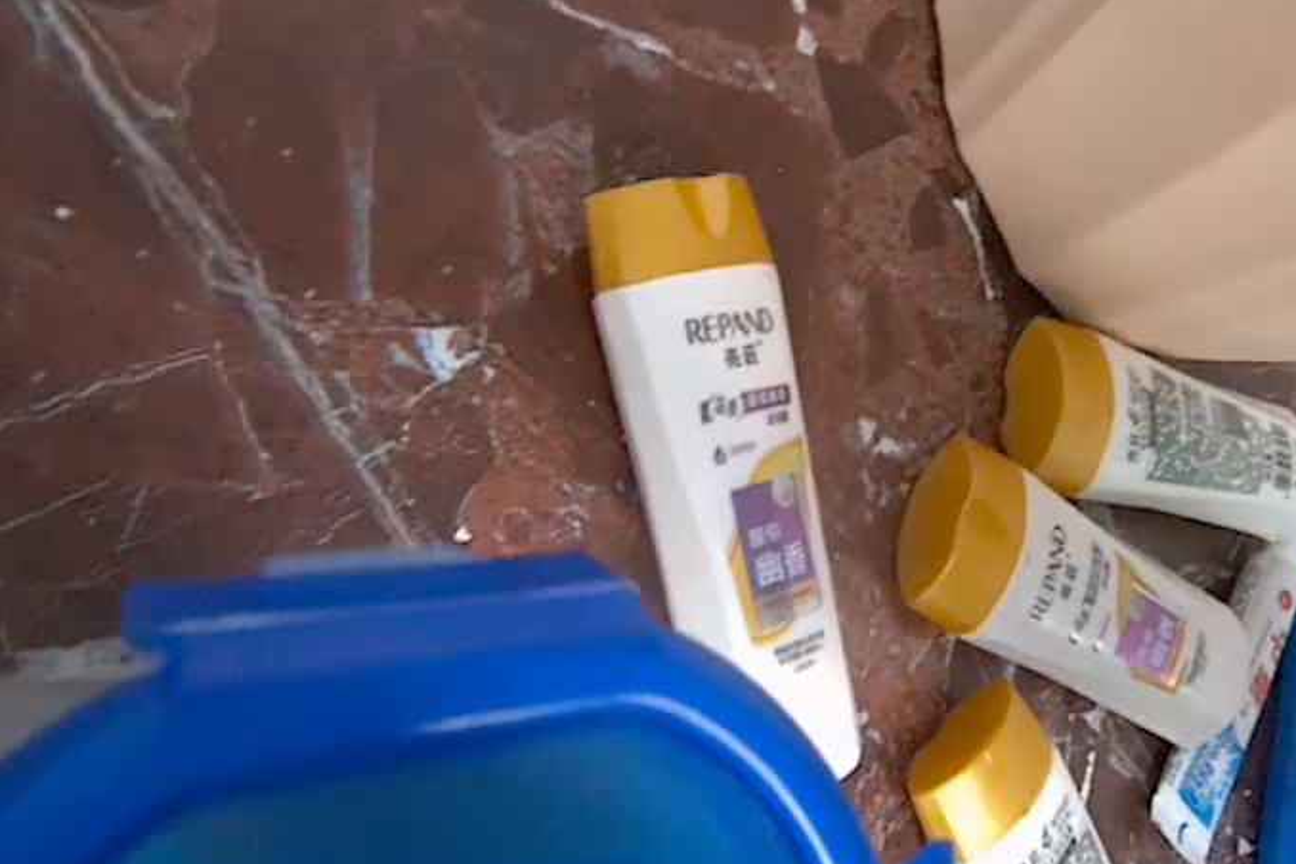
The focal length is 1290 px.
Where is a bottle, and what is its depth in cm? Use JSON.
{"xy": [691, 306], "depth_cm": 25.4}
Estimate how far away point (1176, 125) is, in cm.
28.0
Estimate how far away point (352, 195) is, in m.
0.237
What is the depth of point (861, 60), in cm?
32.5
